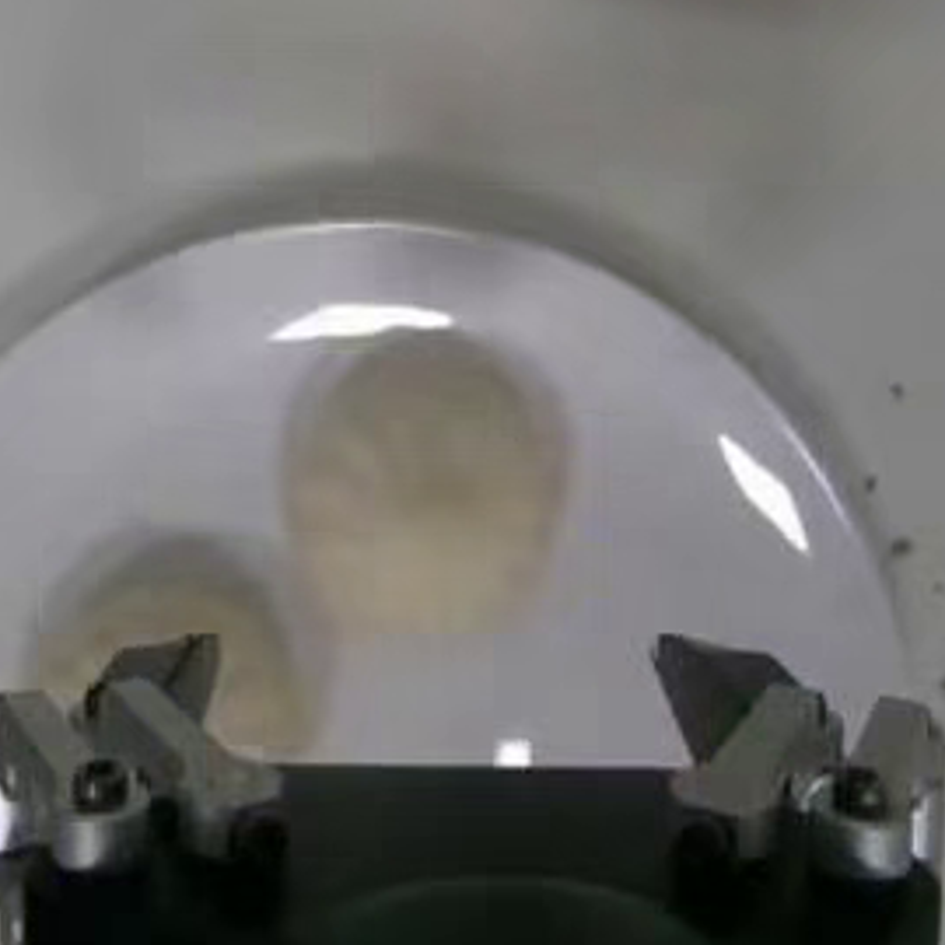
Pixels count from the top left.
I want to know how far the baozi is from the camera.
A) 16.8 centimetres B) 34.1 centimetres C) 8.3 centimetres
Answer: B)
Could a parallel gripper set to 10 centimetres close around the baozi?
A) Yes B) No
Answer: A)
